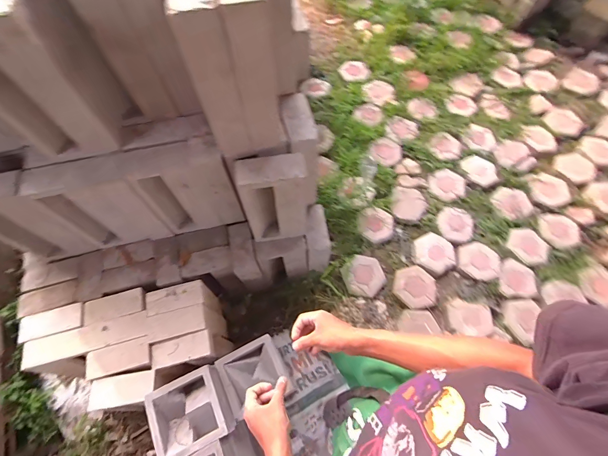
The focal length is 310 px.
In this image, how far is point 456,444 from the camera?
24.5cm

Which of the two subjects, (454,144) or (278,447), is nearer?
(278,447)

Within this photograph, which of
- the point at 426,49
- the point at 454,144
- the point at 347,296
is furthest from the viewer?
the point at 426,49

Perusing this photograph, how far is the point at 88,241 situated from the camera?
1.164 metres

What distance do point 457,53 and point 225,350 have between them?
2217 mm

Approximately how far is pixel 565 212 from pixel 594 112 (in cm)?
81.1

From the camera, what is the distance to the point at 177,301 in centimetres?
112.8

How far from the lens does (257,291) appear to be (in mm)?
1429

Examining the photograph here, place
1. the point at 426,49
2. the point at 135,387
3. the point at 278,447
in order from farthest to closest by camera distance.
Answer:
the point at 426,49 > the point at 135,387 > the point at 278,447

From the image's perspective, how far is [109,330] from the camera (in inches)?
42.49

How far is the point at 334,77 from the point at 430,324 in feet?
5.282

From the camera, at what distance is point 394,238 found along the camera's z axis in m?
1.611

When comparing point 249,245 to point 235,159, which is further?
point 249,245

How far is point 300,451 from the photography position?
1.230 m

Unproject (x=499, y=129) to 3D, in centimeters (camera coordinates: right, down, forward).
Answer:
(120.6, -60.7, 188.8)

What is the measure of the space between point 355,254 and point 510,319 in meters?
0.766

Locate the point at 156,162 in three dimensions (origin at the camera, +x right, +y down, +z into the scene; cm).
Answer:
(-45.1, -20.2, 93.8)

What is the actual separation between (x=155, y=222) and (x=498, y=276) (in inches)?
62.25

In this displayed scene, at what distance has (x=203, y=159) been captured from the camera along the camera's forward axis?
98.8 cm

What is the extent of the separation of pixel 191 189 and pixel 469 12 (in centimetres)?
224.3

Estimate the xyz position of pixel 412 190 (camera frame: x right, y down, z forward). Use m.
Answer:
(0.602, -0.211, 1.699)

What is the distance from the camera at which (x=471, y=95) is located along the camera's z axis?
76.41 inches

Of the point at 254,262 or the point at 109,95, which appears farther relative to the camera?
the point at 254,262
